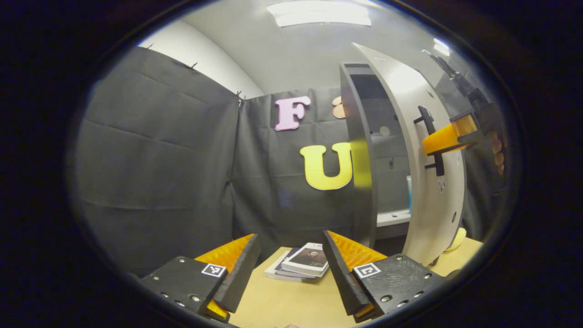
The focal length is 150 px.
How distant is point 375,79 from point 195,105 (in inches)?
43.23

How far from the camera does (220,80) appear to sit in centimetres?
139.6

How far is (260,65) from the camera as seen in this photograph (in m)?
1.881

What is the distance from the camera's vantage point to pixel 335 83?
2.323 m

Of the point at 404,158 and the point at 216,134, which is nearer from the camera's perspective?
the point at 404,158

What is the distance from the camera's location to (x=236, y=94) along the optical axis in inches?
48.93

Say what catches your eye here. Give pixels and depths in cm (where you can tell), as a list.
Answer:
- table [282,305]
- grey cabinet [359,150]: 49.4 cm
- white shelf [392,217]: 35.3 cm

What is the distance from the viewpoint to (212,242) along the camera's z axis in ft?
2.334

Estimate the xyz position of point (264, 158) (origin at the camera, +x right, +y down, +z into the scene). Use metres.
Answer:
(-0.191, -0.065, 1.077)

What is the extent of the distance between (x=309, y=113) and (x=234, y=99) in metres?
0.749

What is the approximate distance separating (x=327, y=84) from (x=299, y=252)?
3005mm

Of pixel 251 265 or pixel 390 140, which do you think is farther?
pixel 390 140

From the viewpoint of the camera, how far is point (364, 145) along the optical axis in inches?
16.17

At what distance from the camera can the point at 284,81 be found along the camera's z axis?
93.28 inches

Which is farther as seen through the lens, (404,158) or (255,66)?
(255,66)

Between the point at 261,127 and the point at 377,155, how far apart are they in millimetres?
893

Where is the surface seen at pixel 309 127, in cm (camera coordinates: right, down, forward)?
(14.9, -33.1, 105.4)

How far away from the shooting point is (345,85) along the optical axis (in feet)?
1.649
